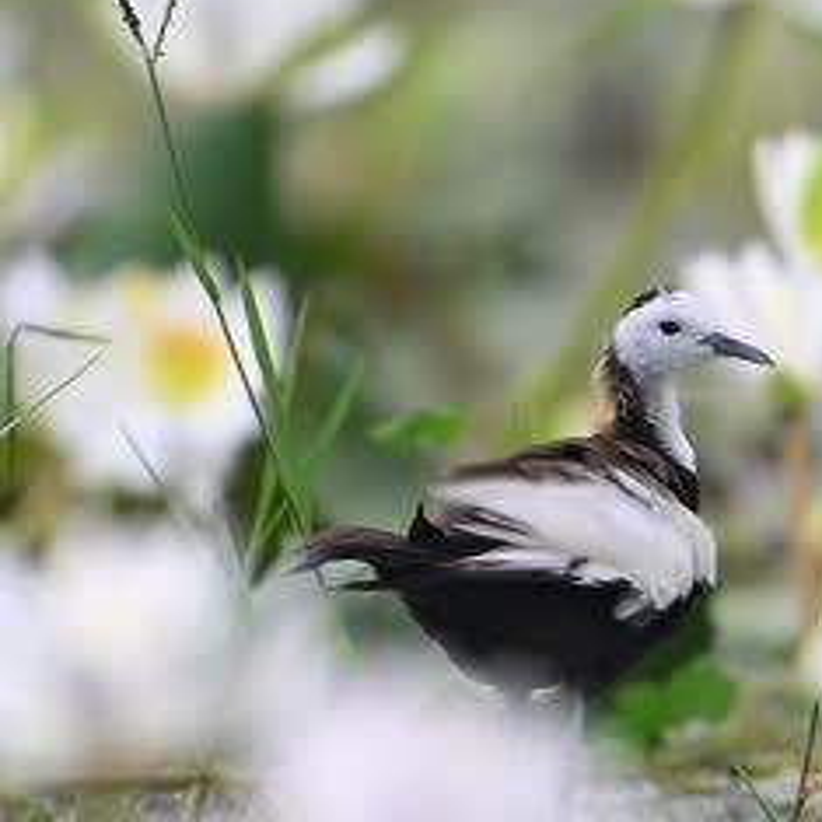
[INFO] the green stem seen at (648, 211) camera distance: 2.40 metres
